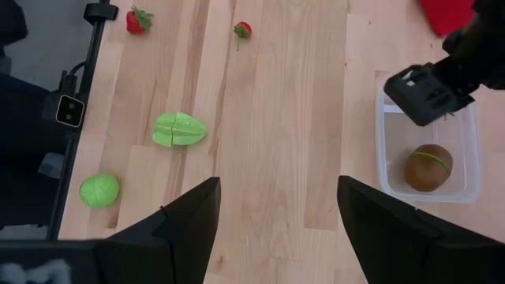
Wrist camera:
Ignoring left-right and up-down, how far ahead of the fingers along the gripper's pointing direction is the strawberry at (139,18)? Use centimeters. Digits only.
36.5

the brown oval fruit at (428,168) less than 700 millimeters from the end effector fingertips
yes

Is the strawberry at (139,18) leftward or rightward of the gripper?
left

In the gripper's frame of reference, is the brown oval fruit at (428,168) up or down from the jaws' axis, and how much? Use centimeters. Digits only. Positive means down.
8.8

